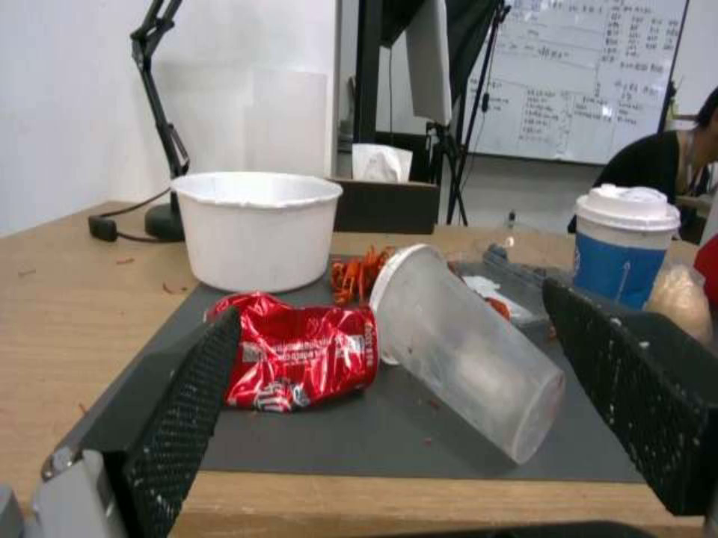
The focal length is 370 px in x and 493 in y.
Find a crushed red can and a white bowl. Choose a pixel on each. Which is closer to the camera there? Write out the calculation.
Crushed red can: pixel (299, 363), depth: about 27.8 cm
White bowl: pixel (259, 229), depth: about 40.9 cm
Depths: 27.8 < 40.9
Closer: crushed red can
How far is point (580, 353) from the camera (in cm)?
9.8
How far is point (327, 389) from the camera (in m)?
0.27
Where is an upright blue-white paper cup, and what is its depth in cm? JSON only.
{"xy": [620, 243], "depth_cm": 33.6}
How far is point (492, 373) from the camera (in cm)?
24.0
